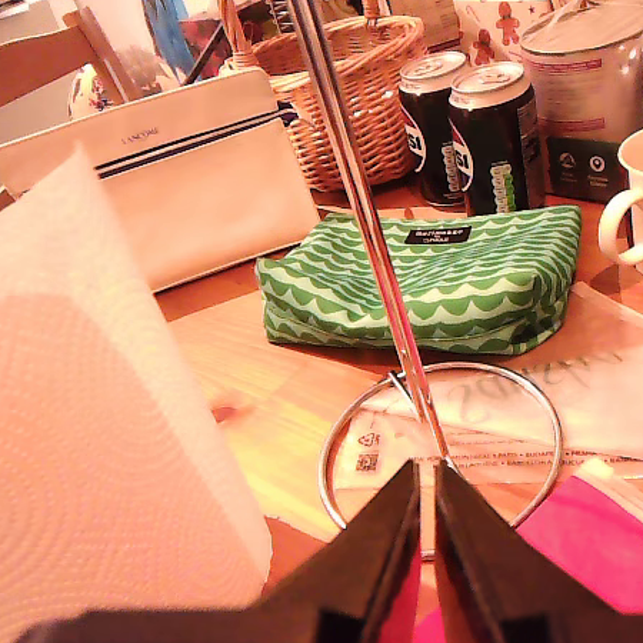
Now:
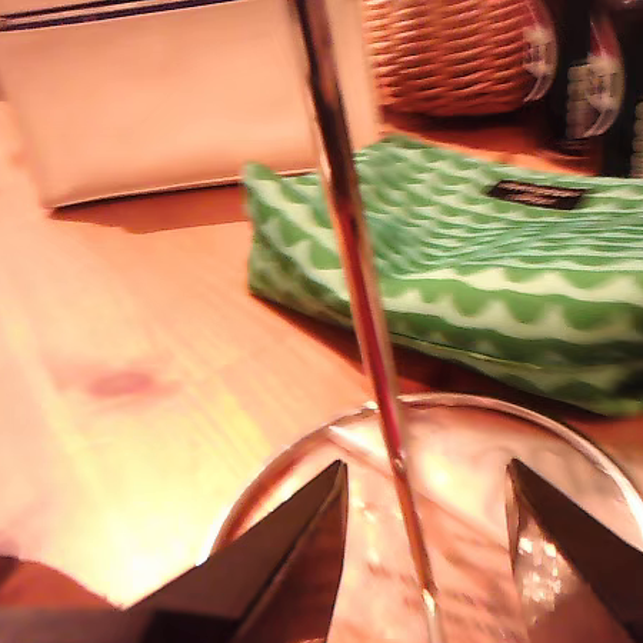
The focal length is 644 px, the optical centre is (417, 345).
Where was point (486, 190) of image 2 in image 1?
[403, 240]
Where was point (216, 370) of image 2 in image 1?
[273, 392]
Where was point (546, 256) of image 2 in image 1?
[459, 275]
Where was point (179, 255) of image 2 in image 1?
[205, 329]
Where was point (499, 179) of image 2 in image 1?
[409, 230]
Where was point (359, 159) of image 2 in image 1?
[315, 237]
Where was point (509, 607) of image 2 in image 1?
[486, 454]
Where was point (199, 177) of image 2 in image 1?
[194, 272]
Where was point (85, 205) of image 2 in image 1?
hidden
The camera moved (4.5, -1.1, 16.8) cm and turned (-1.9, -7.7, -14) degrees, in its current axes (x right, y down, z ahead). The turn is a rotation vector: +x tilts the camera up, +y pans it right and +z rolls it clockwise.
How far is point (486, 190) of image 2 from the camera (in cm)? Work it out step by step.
Match in image 1: (403, 240)
Lens distortion: small
Corrected for the turn = (403, 240) rotated by (1.9, 7.7, 14) degrees = (518, 227)
Parallax in y = 227 - 190 = 37 px
Pixels from centre = 227 - 345 = -118 px
Depth = (focal length * move down - pixels from centre * move ahead) / parallax = (644 * (-1.1) - (-118) * 16.8) / 37 = (-708.4 - (-1982.4)) / 37 = 1274 / 37 = 34.4 cm
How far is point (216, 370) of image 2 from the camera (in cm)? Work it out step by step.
Match in image 1: (273, 392)
Lens distortion: small
Corrected for the turn = (273, 392) rotated by (1.9, 7.7, 14) degrees = (357, 345)
Parallax in x = 357 - 216 = 141 px
Pixels from centre = 357 - 417 = -60 px
Depth = (focal length * move right - pixels from centre * move ahead) / parallax = (644 * 4.5 - (-60) * 16.8) / 141 = (2898 - (-1008)) / 141 = 3906 / 141 = 27.7 cm
